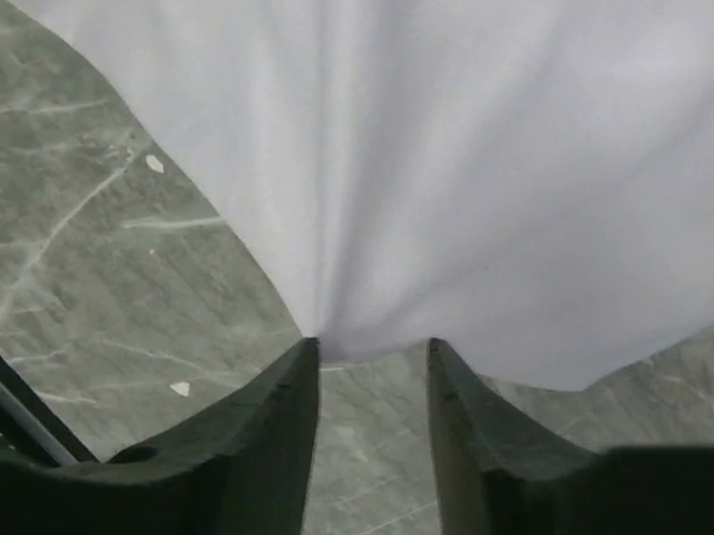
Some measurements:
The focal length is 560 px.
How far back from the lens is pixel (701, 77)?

~0.164 m

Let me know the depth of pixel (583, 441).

~0.239 m

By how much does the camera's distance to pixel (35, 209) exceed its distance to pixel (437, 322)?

~0.035 m

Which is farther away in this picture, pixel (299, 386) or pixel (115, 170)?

Pixel (115, 170)

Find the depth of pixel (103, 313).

~0.257 m

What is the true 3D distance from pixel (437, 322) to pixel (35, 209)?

~0.173 m

